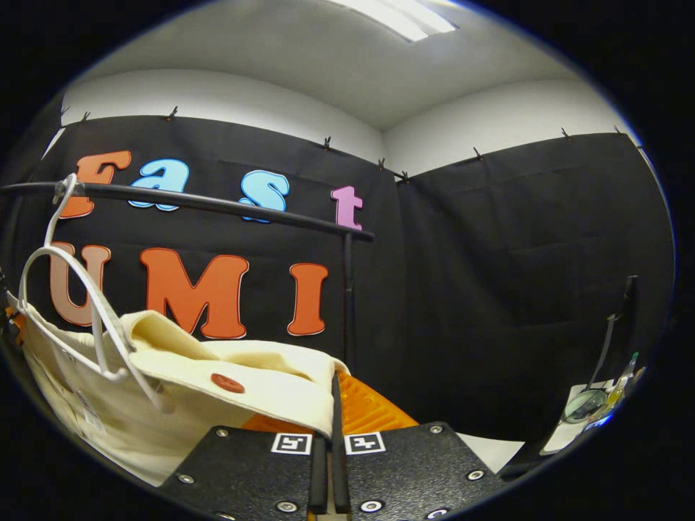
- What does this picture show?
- A fisheye view of a gripper at a cream-coloured garment by white hangers and a dark rail, with colourful letters on a black backdrop behind.
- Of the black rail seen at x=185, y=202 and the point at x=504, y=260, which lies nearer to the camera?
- Measured from the camera, the closer of the black rail seen at x=185, y=202 and the point at x=504, y=260 is the black rail seen at x=185, y=202.
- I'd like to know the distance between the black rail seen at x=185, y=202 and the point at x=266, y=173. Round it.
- The distance of the black rail seen at x=185, y=202 from the point at x=266, y=173 is about 77 cm.
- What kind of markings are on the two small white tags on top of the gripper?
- Black-and-white square marker patterns
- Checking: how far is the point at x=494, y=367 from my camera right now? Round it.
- The estimated depth of the point at x=494, y=367 from the camera is 84 cm.
